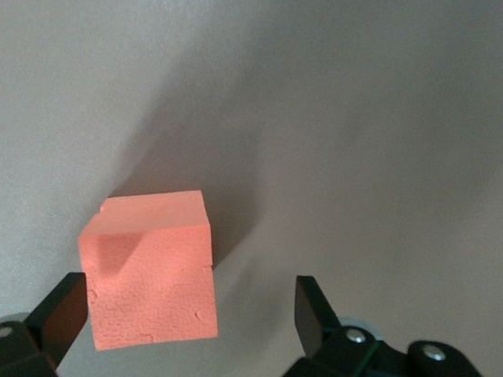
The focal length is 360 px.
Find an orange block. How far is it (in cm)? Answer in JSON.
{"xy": [151, 272], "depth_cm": 15.7}
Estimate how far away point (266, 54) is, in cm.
20.8
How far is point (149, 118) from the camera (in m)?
0.208
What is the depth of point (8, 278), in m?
0.217
